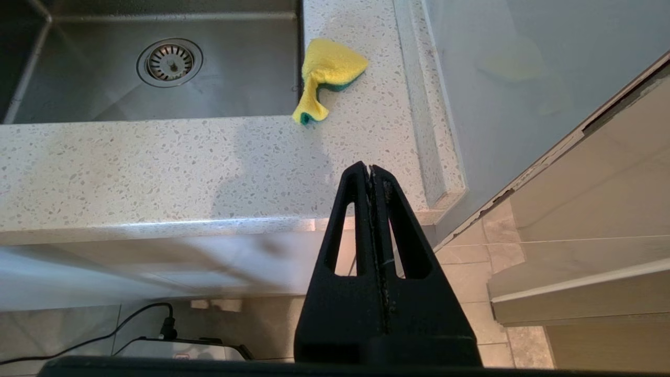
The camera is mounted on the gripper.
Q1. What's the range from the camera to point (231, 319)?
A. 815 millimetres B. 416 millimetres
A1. A.

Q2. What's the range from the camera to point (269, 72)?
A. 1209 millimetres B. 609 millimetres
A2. B.

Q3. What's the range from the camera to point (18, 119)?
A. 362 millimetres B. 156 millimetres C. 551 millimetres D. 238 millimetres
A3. C.

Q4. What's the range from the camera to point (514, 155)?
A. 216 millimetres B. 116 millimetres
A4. A.

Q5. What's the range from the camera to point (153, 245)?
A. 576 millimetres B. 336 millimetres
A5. B.

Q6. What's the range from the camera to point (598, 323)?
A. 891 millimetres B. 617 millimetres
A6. B.

